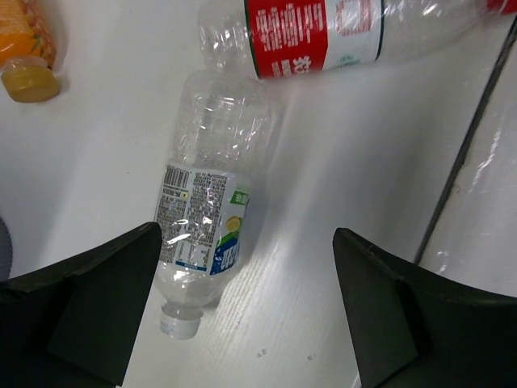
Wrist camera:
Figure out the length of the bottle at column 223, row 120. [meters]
About 0.215m

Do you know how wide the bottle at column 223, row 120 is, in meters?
About 0.060m

